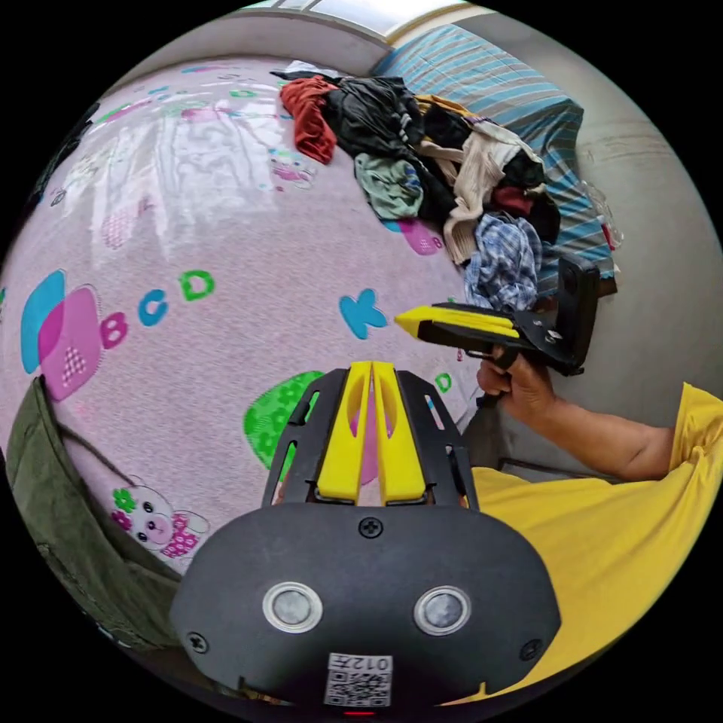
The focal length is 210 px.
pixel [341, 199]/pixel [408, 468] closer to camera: Pixel [408, 468]
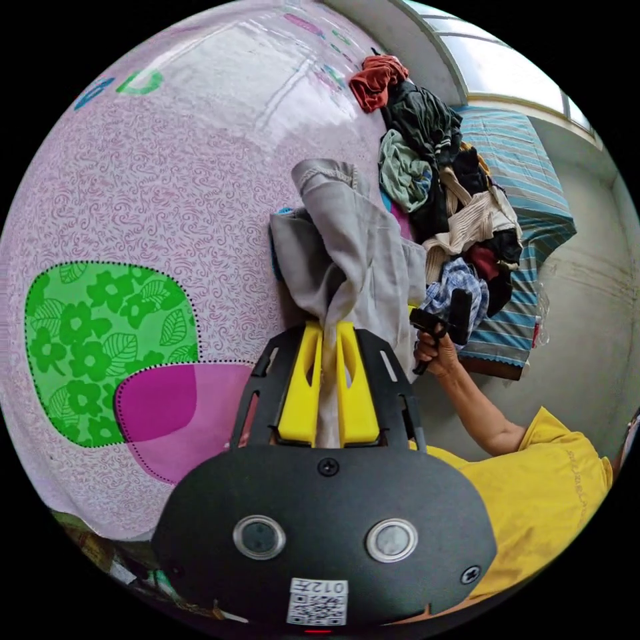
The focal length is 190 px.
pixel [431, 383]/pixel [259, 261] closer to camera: Pixel [259, 261]
